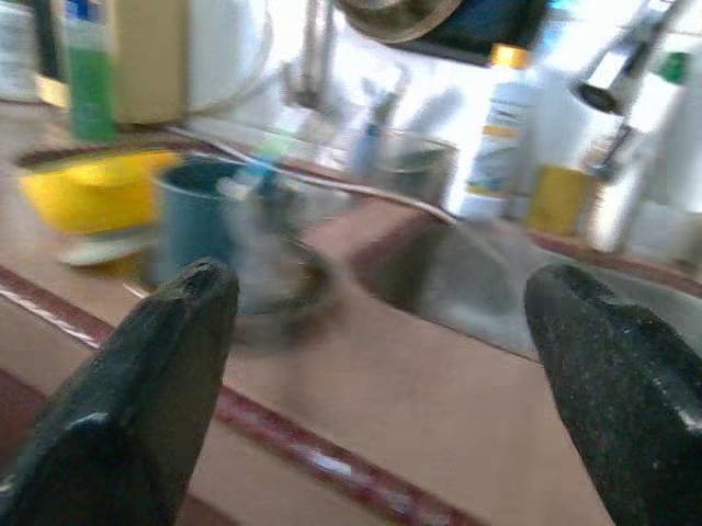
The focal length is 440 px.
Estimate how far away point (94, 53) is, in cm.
65.0
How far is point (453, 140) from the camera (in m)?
0.69
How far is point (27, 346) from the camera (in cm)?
29.8
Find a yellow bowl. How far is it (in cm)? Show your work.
Pixel: (89, 194)
Opposite edges: (97, 156), (109, 230)
Size in pixels = sqrt((109 - 97)^2 + (230 - 156)^2) = 75 px
Actual size: about 5.2 cm
Depth = focal length * actual size / size in pixels = 440 * 5.2 / 75 = 30.5 cm
